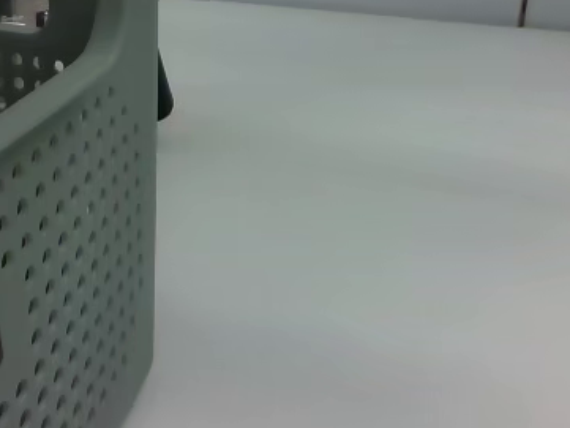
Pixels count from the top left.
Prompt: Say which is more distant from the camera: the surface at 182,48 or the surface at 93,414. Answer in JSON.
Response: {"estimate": "surface at 182,48"}

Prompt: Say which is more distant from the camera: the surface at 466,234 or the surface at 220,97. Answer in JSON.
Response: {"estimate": "surface at 220,97"}

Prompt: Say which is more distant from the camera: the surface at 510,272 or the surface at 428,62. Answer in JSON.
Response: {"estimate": "surface at 428,62"}

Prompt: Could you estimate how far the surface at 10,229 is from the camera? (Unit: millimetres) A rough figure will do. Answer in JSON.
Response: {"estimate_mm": 241}

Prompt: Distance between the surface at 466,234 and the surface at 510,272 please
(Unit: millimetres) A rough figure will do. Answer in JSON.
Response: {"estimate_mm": 37}

